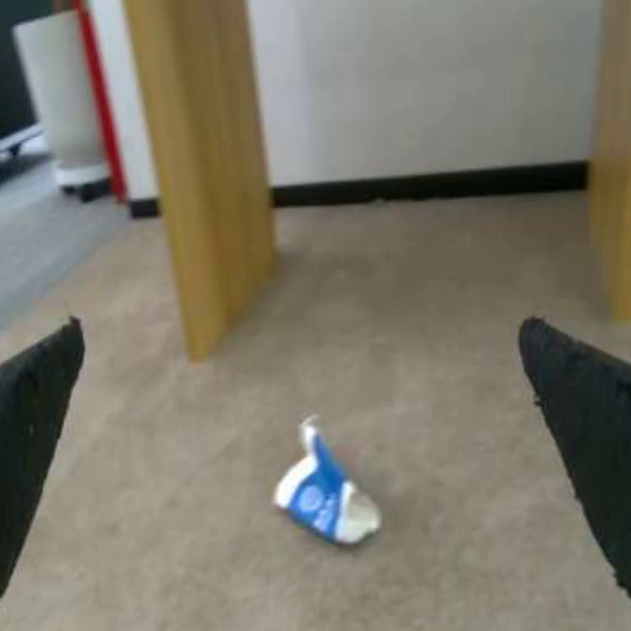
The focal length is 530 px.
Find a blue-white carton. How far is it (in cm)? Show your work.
Position in the image: (325, 489)
Edge pixels: (287, 513), (345, 473)
Size in the image = sqrt((345 - 287)**2 + (513 - 473)**2) = 70 px
Real size ~ 7.6 cm
Distance from the camera = focal length * real size / size in the image = 530 * 7.6 / 70 = 57.5 cm
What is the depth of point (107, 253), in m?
1.457
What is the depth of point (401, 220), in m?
1.238
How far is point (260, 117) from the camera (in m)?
1.129
